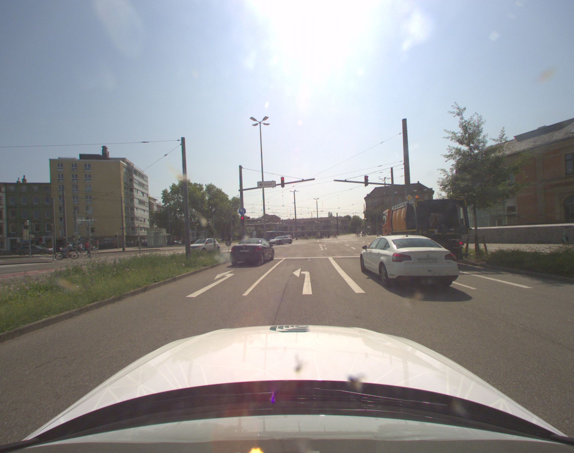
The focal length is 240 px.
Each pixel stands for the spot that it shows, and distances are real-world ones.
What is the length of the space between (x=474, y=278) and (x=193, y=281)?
9235 millimetres

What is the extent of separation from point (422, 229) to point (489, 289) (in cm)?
476

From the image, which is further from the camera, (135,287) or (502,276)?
(502,276)

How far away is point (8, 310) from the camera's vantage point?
3.82 meters

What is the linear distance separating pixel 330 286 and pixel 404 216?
722 cm

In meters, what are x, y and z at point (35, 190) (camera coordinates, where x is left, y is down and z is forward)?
(62.03, -8.79, 59.65)

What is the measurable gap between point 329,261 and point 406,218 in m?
4.48

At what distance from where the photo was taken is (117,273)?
8.15 metres

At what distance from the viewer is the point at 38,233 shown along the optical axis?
194 ft

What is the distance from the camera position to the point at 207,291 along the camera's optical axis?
22.3ft

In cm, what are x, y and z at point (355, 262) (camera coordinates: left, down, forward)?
(-369, 191, 1302)

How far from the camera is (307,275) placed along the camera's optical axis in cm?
888

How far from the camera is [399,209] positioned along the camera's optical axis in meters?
13.1

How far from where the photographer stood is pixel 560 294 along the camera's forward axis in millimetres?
5492

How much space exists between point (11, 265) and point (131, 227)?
5240 cm

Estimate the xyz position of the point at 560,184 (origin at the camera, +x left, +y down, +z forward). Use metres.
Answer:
(-32.15, -4.83, 28.61)

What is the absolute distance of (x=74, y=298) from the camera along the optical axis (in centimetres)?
511

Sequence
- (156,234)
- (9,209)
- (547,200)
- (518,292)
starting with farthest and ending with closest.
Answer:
(9,209) > (156,234) > (547,200) > (518,292)

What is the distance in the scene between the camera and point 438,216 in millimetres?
10755

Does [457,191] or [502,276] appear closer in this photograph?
[502,276]

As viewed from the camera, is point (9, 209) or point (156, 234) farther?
point (9, 209)

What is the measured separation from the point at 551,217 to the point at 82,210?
294 feet

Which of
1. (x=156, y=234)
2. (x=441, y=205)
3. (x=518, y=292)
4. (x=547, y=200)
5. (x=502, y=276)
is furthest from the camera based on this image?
(x=156, y=234)
